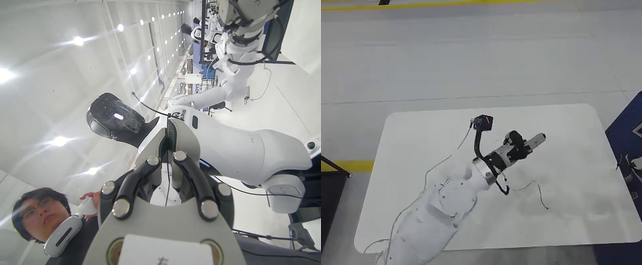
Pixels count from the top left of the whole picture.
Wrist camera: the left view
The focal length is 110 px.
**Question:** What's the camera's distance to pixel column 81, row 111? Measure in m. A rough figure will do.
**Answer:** Roughly 2.57 metres

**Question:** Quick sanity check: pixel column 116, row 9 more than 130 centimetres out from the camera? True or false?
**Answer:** True

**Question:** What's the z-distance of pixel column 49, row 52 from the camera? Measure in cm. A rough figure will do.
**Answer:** Roughly 198 centimetres

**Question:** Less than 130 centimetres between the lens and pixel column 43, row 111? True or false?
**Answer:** False

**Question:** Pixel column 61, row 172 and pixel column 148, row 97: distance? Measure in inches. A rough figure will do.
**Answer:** Roughly 140 inches

